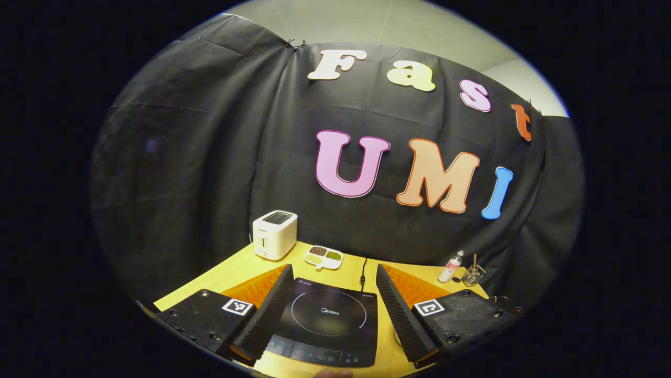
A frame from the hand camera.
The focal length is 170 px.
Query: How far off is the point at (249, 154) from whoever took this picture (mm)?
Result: around 697 mm
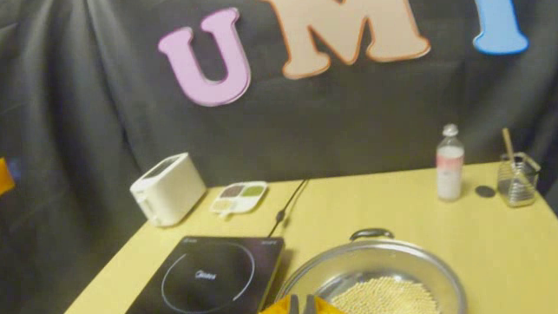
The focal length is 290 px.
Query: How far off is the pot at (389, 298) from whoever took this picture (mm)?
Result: around 362 mm
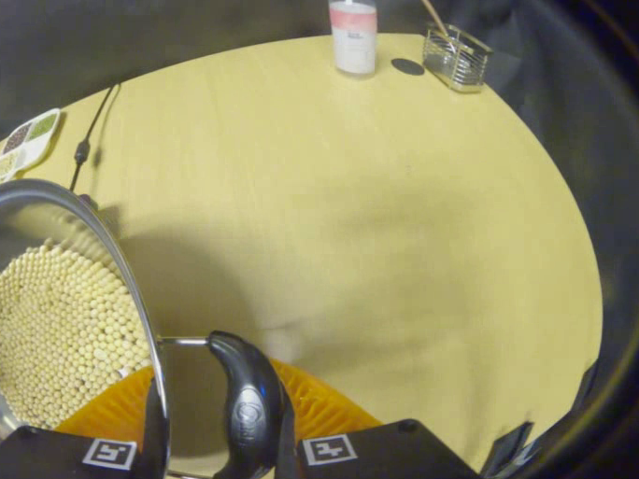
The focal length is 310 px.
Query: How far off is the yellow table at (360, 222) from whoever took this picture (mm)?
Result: around 290 mm
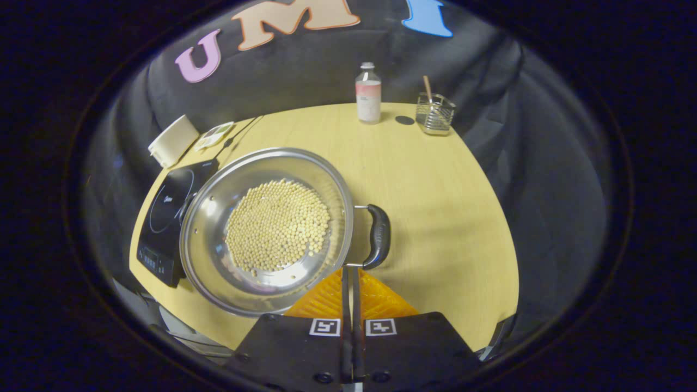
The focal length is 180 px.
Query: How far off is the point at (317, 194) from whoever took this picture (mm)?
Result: around 280 mm
